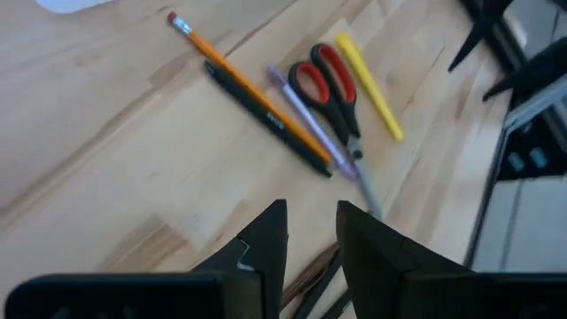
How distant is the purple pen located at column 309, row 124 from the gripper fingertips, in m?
0.176

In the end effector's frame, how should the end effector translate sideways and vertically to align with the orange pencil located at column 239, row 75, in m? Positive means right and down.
-0.050, -0.041

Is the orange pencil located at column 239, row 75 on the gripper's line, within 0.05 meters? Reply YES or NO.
NO

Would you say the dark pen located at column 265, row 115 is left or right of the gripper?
left

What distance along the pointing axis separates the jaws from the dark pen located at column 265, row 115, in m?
0.152

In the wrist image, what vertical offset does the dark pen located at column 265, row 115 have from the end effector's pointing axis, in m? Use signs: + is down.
-0.008

